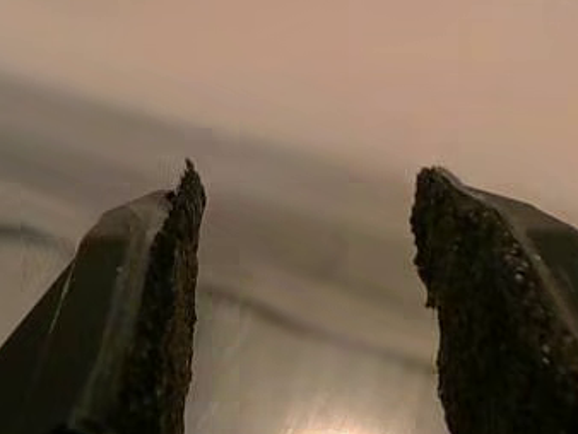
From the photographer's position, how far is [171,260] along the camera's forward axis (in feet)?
0.266

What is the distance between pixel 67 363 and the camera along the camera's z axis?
0.212 feet

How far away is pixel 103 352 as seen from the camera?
2.56 inches

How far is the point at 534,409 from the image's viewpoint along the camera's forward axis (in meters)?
0.071

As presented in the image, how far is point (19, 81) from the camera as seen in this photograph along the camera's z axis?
0.281 meters

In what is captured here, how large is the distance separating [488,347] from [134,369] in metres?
0.040

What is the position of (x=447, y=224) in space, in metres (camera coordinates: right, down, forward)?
(0.021, 0.001, 0.097)

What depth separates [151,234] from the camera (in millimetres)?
79

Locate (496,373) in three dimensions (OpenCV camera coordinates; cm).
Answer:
(2.3, 1.7, 8.0)

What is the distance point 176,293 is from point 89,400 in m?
0.023

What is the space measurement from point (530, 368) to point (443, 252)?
3.0cm

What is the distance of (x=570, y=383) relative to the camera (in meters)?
0.066

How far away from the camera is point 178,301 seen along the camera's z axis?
85 mm

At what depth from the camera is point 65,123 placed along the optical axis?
0.922ft

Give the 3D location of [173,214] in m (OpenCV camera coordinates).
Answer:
(-0.014, 0.000, 0.086)
